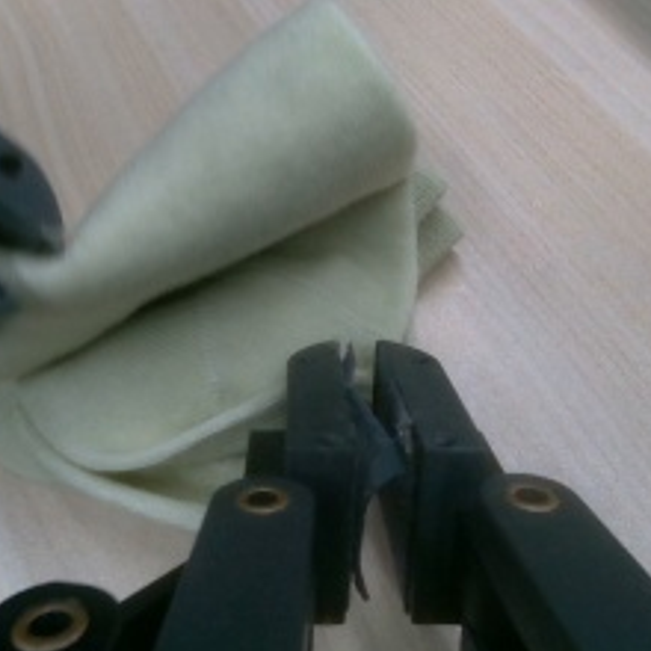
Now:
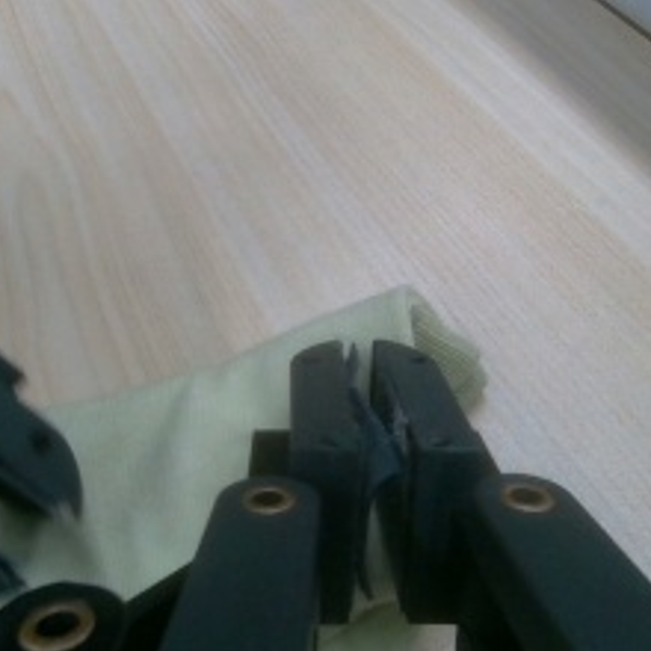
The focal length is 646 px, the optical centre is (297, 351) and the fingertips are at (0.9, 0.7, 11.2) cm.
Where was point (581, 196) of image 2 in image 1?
[560, 63]
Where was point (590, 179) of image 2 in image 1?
[571, 46]
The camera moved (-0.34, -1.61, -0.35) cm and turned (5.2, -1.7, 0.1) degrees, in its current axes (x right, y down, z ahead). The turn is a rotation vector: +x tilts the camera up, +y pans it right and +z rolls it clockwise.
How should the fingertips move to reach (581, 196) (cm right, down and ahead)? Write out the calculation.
In image 1: (560, 63)
Lens distortion: small
Without the rotation = (560, 63) rotated by (-5.2, 1.7, -0.1) degrees = (572, 127)
Shift in y = 127 - 196 = -69 px
Pixels from centre = 127 - 351 = -224 px
Depth = (focal length × move down - pixels from centre × move ahead) / shift = (646 × (-1.61) - (-224) × (-0.35)) / (-69) = (-1040.06 - 78.4) / (-69) = -1118.46 / (-69) = 16.2 cm
Right of the camera = (x - centre x) × depth / focal length = (581 - 297) × 16.2 / 646 = 7.1 cm
Down from the camera = (y - centre y) × depth / focal length = (196 - 351) × 16.2 / 646 = -3.9 cm
Offset = (right, down, depth) - fingertips = (7.1, -3.9, 16.2) - (0.9, 0.7, 11.2) = (6.2, -4.6, 5.0) cm
Would closing now pinch that exact spot? no
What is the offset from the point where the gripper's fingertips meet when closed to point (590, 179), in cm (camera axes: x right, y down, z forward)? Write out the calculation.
In image 1: (571, 46)
Lens distortion: small
Without the rotation = (571, 46) rotated by (-5.2, 1.7, -0.1) degrees = (583, 111)
Shift in y = 111 - 179 = -68 px
Pixels from centre = 111 - 351 = -240 px
Depth = (focal length × move down - pixels from centre × move ahead) / shift = (646 × (-1.61) - (-240) × (-0.35)) / (-68) = (-1040.06 - 84) / (-68) = -1124.06 / (-68) = 16.5 cm
Right of the camera = (x - centre x) × depth / focal length = (590 - 297) × 16.5 / 646 = 7.5 cm
Down from the camera = (y - centre y) × depth / focal length = (179 - 351) × 16.5 / 646 = -4.4 cm
Offset = (right, down, depth) - fingertips = (7.5, -4.4, 16.5) - (0.9, 0.7, 11.2) = (6.6, -5.1, 5.3) cm
Would closing now pinch that exact spot? no
